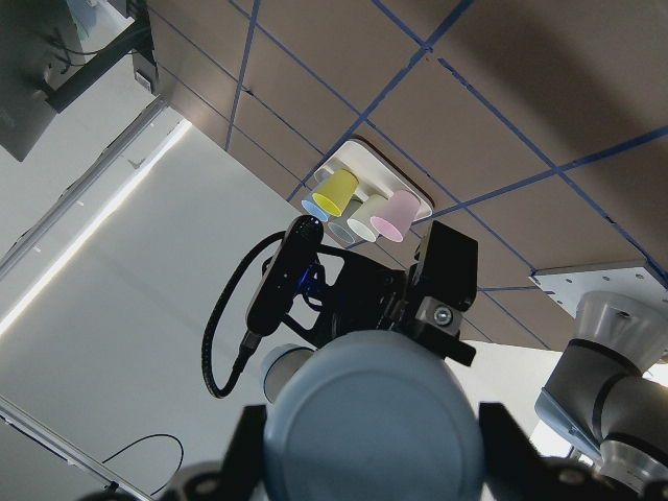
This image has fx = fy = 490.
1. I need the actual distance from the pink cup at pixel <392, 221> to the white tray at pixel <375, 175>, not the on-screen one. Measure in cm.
about 11.8 cm
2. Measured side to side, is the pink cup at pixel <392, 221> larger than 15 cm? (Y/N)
N
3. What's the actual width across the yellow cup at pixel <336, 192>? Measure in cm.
about 6.6 cm
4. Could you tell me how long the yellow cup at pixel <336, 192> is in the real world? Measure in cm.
about 10.0 cm
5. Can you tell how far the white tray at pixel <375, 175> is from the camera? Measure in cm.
about 98.5 cm
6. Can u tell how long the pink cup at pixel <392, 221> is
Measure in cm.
about 9.8 cm
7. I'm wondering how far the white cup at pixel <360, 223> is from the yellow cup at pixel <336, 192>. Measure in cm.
about 8.8 cm
